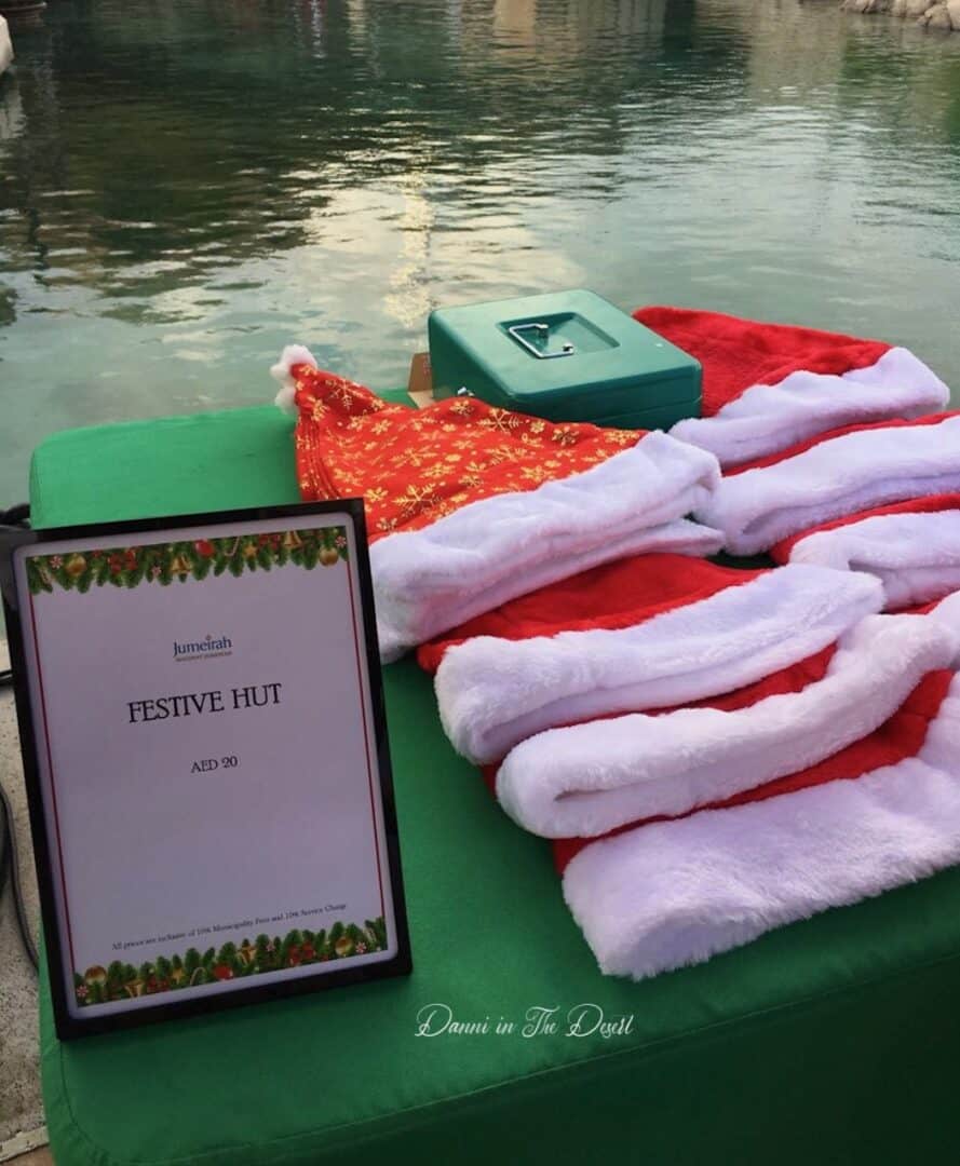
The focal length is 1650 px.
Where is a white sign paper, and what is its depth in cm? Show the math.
Pixel: (205, 759)
Edges: (188, 532), (222, 990)
Size in pixels = √((222 - 188)² + (990 - 532)²) = 459 px
True size ≈ 25.4 cm
Depth = focal length · true size / size in pixels = 1650 · 25.4 / 459 = 91.3 cm
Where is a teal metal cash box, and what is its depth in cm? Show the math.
Pixel: (564, 361)
Edges: (431, 337), (699, 387)
Size in pixels = √((699 - 431)² + (387 - 337)²) = 273 px
True size ≈ 25.1 cm
Depth = focal length · true size / size in pixels = 1650 · 25.1 / 273 = 151.7 cm
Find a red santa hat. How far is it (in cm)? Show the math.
Pixel: (641, 650)
Edges: (438, 705), (876, 583)
Size in pixels = √((876 - 438)² + (705 - 583)²) = 455 px
True size ≈ 29.9 cm
Depth = focal length · true size / size in pixels = 1650 · 29.9 / 455 = 108.4 cm
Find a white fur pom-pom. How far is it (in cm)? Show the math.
Pixel: (286, 375)
Edges: (280, 408), (297, 344)
Size in pixels = √((297 - 280)² + (408 - 344)²) = 66 px
True size ≈ 6.5 cm
Depth = focal length · true size / size in pixels = 1650 · 6.5 / 66 = 162.5 cm
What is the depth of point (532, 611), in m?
1.178
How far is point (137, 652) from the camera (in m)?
0.897
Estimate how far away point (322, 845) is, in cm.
93.0
